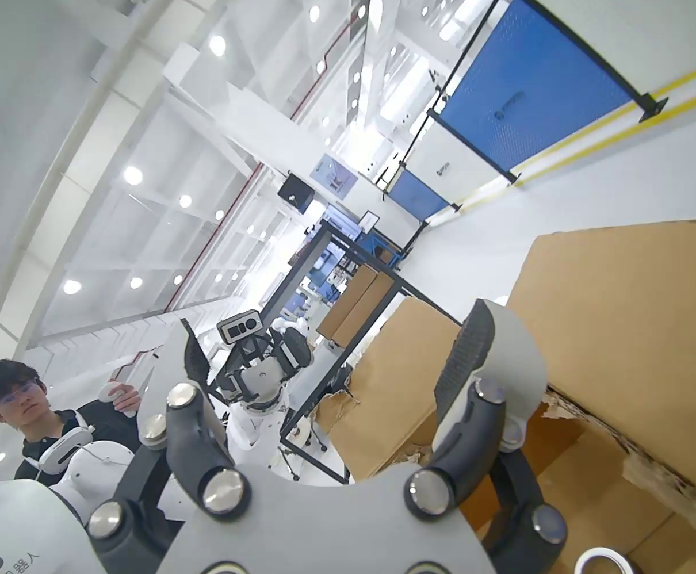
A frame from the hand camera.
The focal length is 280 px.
What's the z-distance of point (x=419, y=322) from the camera? No need to be exact.
Answer: 35 centimetres
which is nearer, point (x=333, y=178) or point (x=428, y=378)
Answer: Point (x=428, y=378)
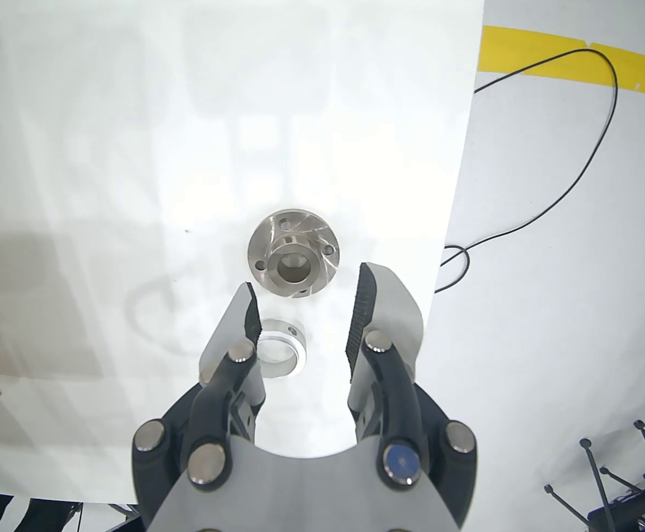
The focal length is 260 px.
What's the z-distance of point (x=242, y=55) from the camera? No need to be exact.
Answer: 12 centimetres
which is nearer, point (x=366, y=34) or point (x=515, y=377)
Answer: Point (x=366, y=34)
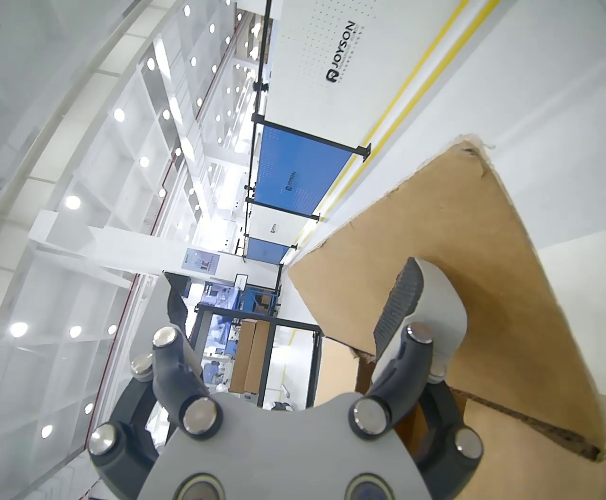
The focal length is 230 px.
What's the z-distance of point (x=449, y=407) from the camera? No need to be exact.
Answer: 7 centimetres
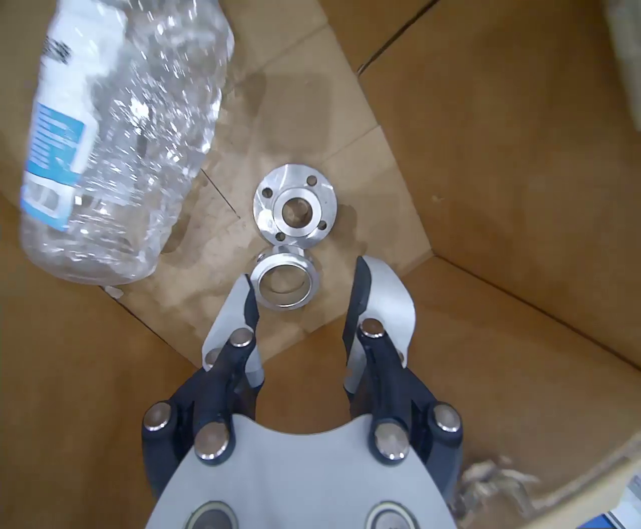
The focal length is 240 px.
What's the z-distance of point (x=209, y=179) from the camera? No need to be exact.
Answer: 16 centimetres
